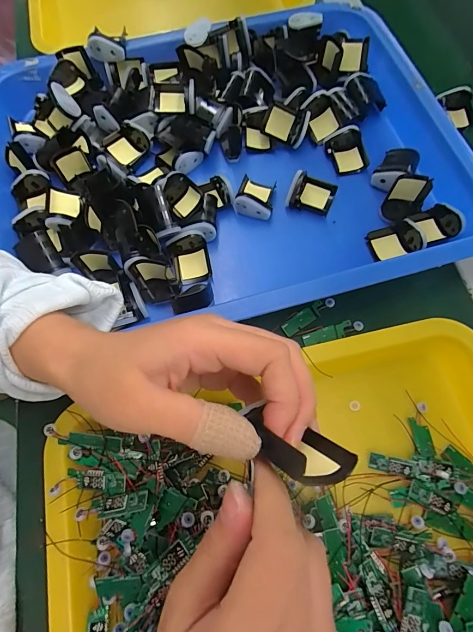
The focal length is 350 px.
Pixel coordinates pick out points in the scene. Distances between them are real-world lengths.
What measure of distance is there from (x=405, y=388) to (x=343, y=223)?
161 mm

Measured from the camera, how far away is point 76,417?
246 millimetres

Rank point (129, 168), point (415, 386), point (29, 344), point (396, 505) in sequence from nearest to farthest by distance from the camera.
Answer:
1. point (29, 344)
2. point (396, 505)
3. point (415, 386)
4. point (129, 168)

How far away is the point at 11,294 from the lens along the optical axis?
199mm

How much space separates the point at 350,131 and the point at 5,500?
0.446m

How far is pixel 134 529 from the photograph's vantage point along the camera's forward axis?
224 millimetres

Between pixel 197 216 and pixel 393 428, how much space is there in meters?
0.241

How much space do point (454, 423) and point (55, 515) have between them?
0.954 feet

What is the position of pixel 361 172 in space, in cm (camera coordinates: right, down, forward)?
(12.6, -14.5, 35.0)

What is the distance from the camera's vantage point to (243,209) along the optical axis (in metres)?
0.331

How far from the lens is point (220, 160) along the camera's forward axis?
0.364 metres

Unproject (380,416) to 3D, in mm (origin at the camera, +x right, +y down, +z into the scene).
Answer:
(112, 78, 270)

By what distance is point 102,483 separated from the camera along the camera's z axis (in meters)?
0.228

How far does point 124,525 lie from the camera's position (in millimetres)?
226

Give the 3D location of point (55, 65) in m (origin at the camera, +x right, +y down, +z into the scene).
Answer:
(-0.189, -0.262, 0.363)

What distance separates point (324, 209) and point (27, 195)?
0.284m

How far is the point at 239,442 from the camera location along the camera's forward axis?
137 mm

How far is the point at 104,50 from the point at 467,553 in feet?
1.747

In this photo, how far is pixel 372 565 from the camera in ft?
0.728

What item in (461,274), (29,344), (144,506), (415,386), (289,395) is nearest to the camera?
(289,395)

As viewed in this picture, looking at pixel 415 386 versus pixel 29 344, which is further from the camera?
pixel 415 386

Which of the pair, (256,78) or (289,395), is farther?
(256,78)

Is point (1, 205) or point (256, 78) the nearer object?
point (1, 205)
